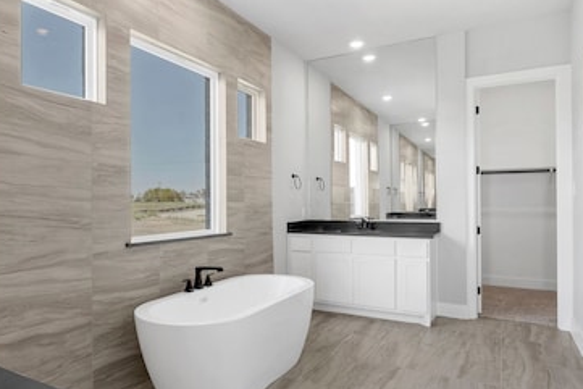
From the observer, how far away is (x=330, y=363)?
3279 millimetres

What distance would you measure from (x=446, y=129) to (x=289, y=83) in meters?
1.59

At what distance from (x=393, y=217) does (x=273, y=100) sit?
5.74ft

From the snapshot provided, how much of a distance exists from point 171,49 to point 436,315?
345 centimetres

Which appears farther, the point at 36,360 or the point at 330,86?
the point at 330,86

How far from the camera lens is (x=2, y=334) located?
193cm

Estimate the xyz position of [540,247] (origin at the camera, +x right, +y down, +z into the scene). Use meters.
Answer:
(2.99, 0.65, 6.09)

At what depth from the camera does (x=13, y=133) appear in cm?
201

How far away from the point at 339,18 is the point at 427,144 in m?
1.55

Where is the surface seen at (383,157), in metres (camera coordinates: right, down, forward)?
(0.95, -0.40, 5.15)

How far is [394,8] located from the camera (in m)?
3.97

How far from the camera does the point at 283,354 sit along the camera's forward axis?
9.64 ft

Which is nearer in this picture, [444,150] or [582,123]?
[582,123]

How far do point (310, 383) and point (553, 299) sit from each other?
3.78 metres

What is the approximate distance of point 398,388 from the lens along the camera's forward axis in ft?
9.56

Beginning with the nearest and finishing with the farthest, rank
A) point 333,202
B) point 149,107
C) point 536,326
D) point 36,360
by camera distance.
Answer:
point 36,360 → point 149,107 → point 536,326 → point 333,202

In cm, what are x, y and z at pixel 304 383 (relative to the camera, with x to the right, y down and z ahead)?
(7, 117, 291)

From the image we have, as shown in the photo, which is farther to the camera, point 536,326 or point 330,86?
point 330,86

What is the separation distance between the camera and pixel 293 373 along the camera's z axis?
3.06 m

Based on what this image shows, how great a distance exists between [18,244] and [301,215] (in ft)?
10.8

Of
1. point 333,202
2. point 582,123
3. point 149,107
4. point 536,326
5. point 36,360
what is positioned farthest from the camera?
point 333,202

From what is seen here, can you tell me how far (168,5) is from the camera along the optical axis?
3.08 meters

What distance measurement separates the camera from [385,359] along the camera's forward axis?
11.2 ft
